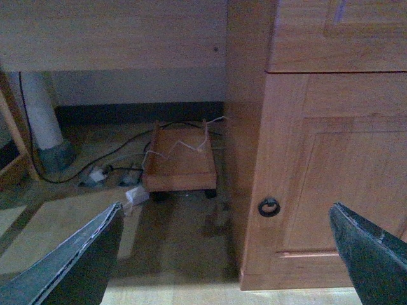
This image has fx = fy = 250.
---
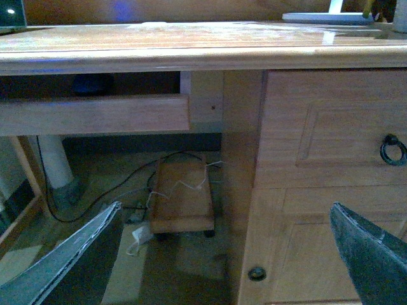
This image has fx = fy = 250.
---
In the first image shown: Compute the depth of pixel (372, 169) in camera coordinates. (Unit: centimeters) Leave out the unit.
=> 42.2
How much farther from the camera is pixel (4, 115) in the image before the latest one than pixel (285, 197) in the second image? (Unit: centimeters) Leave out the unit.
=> 47.9
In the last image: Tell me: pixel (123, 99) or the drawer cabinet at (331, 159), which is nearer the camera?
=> pixel (123, 99)
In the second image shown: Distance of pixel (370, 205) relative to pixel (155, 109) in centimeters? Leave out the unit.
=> 41.8
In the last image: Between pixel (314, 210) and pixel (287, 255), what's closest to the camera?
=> pixel (314, 210)
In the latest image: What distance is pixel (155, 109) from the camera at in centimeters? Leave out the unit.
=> 35.1
